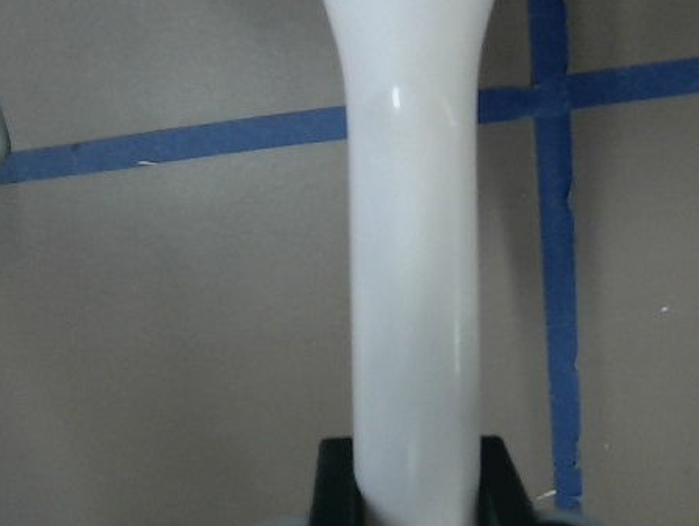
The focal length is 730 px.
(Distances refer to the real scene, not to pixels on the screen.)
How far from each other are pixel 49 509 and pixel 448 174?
9.61 inches

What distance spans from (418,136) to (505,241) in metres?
0.103

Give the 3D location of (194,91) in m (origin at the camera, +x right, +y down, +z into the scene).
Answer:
(-0.044, -0.049, 0.206)

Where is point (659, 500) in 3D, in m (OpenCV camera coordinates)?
(0.111, 0.085, 0.264)

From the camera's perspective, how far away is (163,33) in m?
0.199

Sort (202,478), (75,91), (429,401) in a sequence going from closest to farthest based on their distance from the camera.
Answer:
1. (429,401)
2. (75,91)
3. (202,478)

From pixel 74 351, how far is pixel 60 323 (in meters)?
0.012

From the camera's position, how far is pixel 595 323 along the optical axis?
0.759 ft

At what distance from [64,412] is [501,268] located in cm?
16.6

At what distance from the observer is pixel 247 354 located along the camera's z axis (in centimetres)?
24.9

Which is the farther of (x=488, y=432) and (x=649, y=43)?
(x=488, y=432)

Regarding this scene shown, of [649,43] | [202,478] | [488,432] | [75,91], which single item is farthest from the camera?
[202,478]

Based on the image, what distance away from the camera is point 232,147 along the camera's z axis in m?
0.213

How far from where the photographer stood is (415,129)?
12.4 cm

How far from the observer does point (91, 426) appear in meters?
0.271

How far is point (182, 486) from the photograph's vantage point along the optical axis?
28.1cm

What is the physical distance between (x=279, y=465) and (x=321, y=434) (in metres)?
0.023

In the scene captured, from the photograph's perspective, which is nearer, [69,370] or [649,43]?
[649,43]

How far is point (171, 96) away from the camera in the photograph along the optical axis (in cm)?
20.7

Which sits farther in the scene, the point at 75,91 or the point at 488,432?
the point at 488,432

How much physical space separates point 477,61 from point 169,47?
106mm

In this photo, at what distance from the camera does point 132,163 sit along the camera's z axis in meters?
0.218

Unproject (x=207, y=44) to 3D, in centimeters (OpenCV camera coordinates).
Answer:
(-4.0, -6.1, 19.9)
